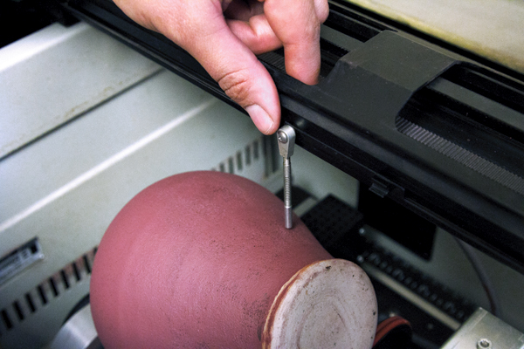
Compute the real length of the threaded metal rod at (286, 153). 2.3 inches
